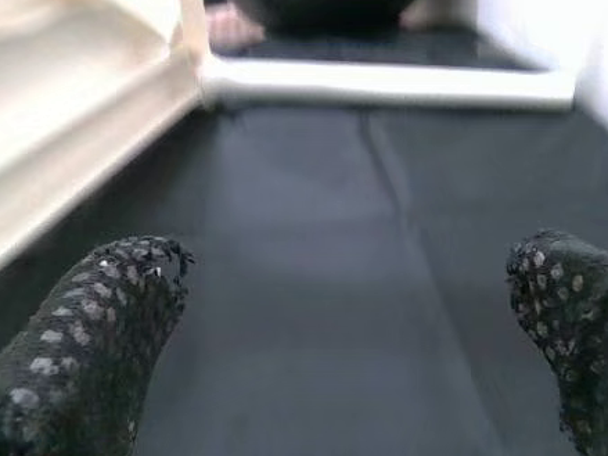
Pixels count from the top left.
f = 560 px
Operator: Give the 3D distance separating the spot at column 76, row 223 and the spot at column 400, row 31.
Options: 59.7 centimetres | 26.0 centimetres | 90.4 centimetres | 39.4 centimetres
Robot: 59.7 centimetres
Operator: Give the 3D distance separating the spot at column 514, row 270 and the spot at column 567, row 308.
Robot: 1.7 centimetres.
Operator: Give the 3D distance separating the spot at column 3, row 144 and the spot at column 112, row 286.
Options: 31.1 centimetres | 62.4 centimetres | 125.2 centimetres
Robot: 31.1 centimetres
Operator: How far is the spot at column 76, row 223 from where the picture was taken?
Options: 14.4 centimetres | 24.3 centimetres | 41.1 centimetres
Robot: 41.1 centimetres
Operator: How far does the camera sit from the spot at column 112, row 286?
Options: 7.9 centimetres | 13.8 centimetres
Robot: 7.9 centimetres
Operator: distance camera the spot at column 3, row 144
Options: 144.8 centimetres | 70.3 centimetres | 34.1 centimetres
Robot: 34.1 centimetres
